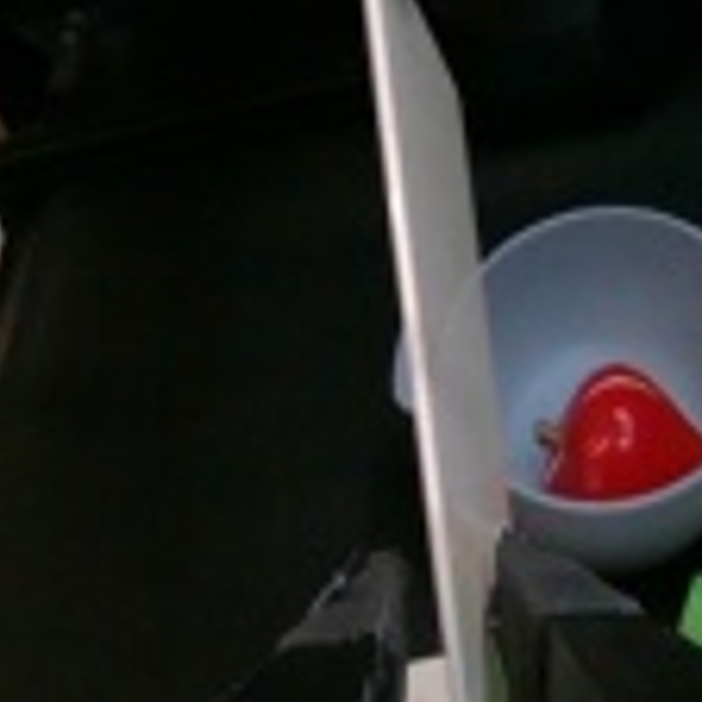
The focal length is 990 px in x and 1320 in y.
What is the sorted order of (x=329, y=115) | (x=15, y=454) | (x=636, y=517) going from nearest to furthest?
(x=636, y=517), (x=15, y=454), (x=329, y=115)

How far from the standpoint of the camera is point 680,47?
0.568 metres

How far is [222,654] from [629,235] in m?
0.219

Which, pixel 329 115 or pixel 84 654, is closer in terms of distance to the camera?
pixel 84 654

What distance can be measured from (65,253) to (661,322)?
1.202 feet

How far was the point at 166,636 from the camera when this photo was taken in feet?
1.382

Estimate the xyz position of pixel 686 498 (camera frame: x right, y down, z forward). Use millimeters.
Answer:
(116, 38, 332)

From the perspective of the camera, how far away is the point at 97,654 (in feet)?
1.392

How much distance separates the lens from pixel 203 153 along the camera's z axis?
646 millimetres

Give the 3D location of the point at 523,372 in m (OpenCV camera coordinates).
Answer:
(0.076, 0.007, 0.430)

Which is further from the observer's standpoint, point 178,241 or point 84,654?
point 178,241

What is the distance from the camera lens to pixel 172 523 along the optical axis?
46.0cm

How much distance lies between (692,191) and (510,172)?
3.92 inches

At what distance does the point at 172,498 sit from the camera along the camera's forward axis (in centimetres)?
46.9

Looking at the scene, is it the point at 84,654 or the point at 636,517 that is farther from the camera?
the point at 84,654

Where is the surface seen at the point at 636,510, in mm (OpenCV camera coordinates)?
(98, 41, 330)

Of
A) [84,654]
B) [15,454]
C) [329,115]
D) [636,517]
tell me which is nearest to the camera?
[636,517]

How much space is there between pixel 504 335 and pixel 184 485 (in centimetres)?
16.2

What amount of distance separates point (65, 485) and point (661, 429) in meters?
0.291

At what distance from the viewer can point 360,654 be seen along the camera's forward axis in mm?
108

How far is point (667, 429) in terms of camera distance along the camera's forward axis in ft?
1.162

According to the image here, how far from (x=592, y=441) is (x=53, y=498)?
27.0 centimetres

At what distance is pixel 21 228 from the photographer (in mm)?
643
